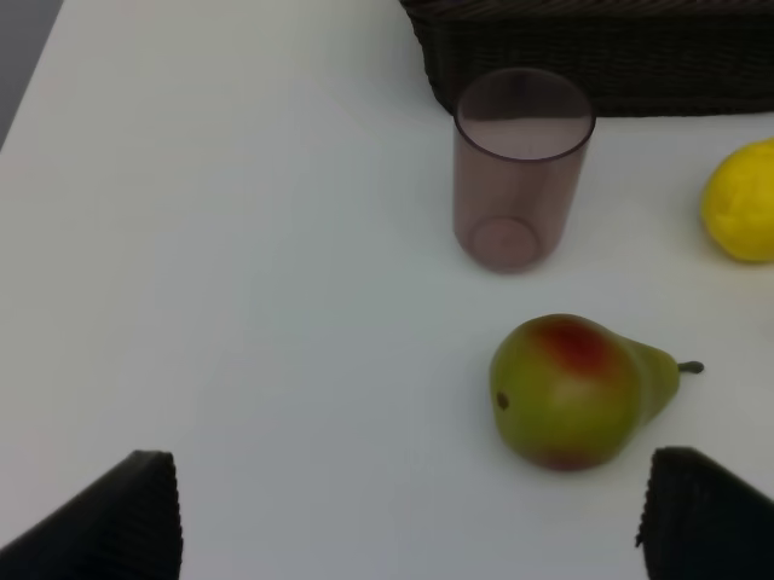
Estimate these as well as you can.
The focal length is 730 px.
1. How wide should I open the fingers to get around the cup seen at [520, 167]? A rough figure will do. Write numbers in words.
five centimetres
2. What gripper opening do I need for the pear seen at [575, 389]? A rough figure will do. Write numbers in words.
six centimetres
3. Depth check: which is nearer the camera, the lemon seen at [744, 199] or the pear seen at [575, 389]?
the pear
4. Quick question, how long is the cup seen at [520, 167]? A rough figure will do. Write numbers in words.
ten centimetres
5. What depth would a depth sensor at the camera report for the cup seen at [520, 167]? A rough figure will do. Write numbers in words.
thirty centimetres
